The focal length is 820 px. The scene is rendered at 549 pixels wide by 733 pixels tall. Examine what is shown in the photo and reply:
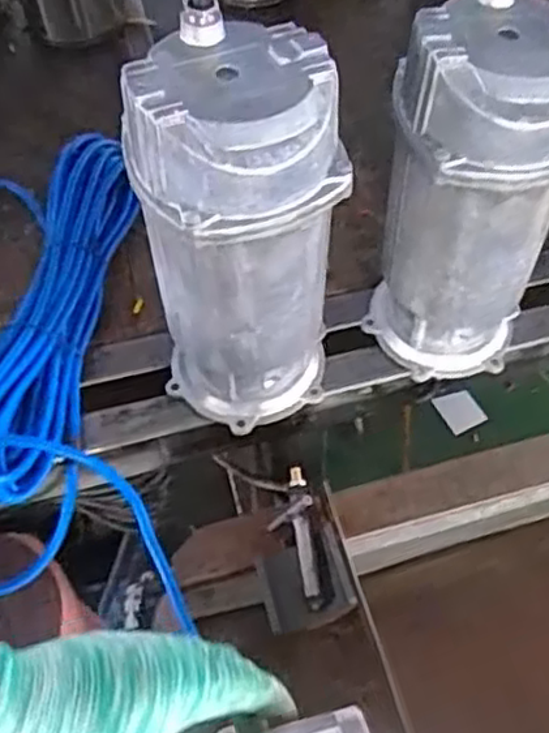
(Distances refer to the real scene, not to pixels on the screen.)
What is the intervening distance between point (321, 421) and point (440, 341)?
12.7 cm

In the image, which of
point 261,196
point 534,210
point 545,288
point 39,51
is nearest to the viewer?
point 261,196

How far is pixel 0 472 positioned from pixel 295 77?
0.347 m

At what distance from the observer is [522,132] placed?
1.594 feet

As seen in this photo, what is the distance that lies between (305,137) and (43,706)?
1.030 ft

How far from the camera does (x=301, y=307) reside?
56.8 cm

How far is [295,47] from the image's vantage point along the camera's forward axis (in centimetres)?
47.6

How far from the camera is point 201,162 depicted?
1.481ft

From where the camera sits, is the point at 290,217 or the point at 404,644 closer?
the point at 290,217

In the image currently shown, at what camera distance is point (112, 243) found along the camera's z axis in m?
0.760

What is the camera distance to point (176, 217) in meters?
0.483

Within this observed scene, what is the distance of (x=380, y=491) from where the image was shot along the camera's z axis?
63.5 centimetres

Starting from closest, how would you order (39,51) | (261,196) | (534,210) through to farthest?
(261,196) < (534,210) < (39,51)

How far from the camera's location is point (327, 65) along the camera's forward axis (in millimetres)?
471

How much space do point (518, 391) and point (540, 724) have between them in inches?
38.45

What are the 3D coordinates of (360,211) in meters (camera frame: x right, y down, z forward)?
(0.088, -0.159, 0.825)

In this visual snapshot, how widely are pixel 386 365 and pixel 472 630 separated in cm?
27.0

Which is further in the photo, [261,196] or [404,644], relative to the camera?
[404,644]

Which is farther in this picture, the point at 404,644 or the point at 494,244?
the point at 404,644

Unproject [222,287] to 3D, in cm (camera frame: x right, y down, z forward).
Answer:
(-3.3, -5.1, 52.6)

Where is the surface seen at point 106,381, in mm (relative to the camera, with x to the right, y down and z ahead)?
(-140, 12, 703)

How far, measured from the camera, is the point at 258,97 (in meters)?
0.452

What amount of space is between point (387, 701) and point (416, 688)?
23.5cm
